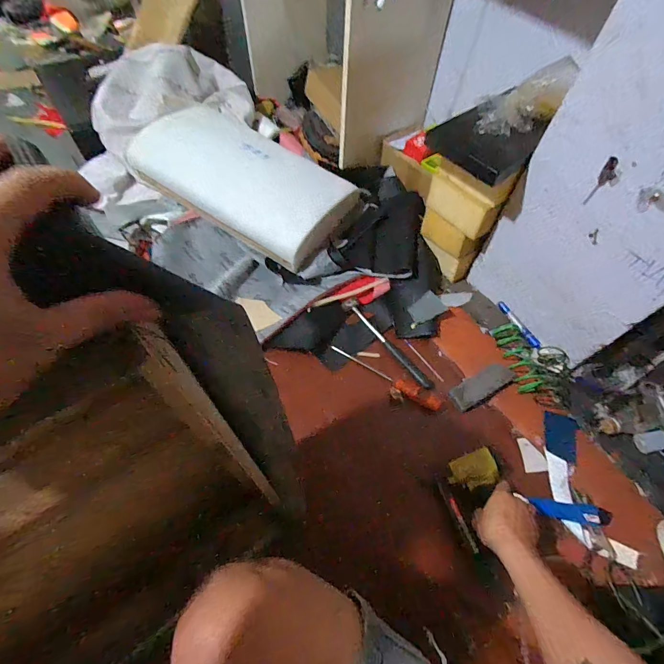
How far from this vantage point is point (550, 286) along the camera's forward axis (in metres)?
0.73

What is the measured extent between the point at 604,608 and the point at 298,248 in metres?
0.86

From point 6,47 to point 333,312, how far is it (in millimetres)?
1747

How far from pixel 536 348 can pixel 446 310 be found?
0.680 ft

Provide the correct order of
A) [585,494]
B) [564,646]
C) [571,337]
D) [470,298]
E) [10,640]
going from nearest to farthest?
[564,646] < [10,640] < [585,494] < [571,337] < [470,298]

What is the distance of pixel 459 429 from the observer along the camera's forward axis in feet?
2.27

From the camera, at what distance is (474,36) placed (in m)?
0.80

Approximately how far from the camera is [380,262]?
0.86 metres

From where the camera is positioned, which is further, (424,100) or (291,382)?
(424,100)

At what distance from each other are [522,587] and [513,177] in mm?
650

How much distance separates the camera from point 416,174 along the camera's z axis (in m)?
0.93

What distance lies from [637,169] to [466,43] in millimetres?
544

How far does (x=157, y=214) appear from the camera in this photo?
0.91 meters

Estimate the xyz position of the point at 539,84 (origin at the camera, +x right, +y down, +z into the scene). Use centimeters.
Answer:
(35.8, -42.8, 62.3)

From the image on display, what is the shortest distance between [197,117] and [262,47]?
31.8 cm

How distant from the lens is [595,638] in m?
0.36

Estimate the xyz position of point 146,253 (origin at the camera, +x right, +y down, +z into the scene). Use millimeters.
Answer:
(-470, -198, 911)

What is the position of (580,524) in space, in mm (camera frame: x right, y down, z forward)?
(432, 334, 626)

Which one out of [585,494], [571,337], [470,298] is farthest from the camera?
[470,298]

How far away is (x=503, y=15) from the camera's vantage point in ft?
2.41

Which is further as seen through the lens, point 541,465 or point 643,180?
point 541,465

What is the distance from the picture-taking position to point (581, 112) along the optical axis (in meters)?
0.53

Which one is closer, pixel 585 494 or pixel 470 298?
pixel 585 494
